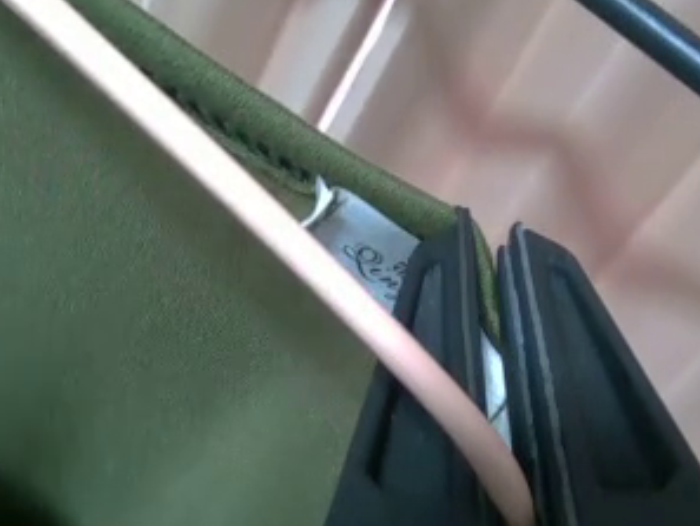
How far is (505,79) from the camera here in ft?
1.95

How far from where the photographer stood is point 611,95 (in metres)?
0.56

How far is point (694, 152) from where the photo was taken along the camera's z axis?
538 millimetres

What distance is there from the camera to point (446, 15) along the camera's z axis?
0.60 m

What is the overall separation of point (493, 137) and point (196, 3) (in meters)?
0.30

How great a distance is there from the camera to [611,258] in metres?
0.60

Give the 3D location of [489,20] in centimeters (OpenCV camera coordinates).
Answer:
(10.7, -18.5, 58.2)

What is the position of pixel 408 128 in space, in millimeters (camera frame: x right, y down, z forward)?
(52, -113, 652)

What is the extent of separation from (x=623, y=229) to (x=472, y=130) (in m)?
0.15

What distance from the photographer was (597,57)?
1.807 feet

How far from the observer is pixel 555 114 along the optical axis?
0.58 m

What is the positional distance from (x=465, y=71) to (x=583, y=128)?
0.341 feet

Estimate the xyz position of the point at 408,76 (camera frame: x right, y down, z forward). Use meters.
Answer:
(0.050, -0.153, 0.634)

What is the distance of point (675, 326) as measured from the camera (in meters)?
0.60

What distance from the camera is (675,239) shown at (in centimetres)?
57.2
